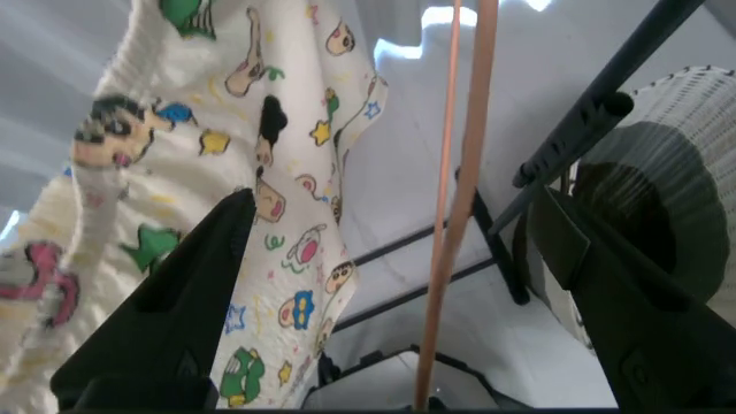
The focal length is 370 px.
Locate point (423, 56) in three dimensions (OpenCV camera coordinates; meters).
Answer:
(0.178, -0.465, 1.143)

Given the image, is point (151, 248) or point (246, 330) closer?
point (151, 248)

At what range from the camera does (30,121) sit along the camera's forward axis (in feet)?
3.178

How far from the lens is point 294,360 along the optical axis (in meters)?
0.388

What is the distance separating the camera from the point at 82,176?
0.145m

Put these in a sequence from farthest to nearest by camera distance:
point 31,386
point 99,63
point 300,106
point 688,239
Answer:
point 99,63 > point 688,239 > point 300,106 > point 31,386

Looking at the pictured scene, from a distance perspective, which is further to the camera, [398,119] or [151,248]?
[398,119]

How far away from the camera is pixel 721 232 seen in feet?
2.190

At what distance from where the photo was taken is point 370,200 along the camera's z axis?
1.094 meters

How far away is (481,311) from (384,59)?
800mm

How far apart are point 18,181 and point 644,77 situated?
1.879 metres

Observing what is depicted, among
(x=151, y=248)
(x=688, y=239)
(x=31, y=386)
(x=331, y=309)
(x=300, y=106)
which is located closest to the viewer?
(x=31, y=386)

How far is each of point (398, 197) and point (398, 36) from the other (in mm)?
515

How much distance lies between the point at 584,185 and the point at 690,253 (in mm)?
284

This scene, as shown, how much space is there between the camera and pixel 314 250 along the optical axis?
38.8 cm

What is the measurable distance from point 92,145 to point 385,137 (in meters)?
1.005

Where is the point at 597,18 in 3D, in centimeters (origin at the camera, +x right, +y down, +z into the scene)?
(68.8, -56.2, 109.2)

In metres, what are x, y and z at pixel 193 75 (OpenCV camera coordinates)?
(-0.083, -0.064, 0.178)

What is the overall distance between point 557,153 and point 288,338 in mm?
389

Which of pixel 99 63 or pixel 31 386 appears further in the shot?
pixel 99 63

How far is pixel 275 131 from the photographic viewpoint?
0.307 meters

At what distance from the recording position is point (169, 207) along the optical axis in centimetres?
17.7

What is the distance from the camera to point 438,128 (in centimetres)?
110.2
